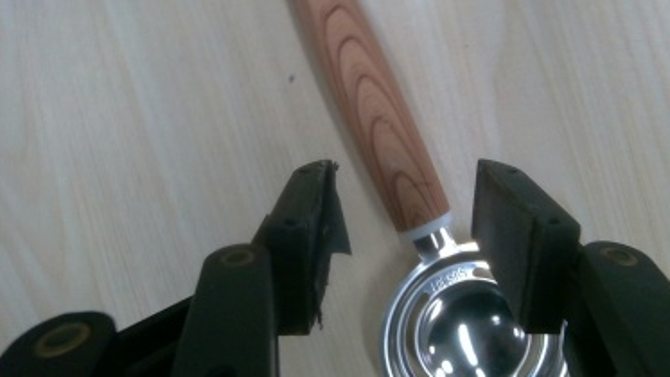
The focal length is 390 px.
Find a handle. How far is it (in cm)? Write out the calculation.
Position in the image: (374, 108)
Edges: (337, 99), (393, 74)
Apparent size = sqrt((393 - 337)^2 + (99 - 74)^2) = 61 px
True size ≈ 2.3 cm
Depth = focal length * true size / apparent size = 390 * 2.3 / 61 = 14.7 cm
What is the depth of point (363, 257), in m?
0.156
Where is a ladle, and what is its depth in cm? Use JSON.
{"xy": [453, 338], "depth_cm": 15.1}
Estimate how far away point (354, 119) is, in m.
0.142
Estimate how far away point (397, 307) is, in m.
0.150
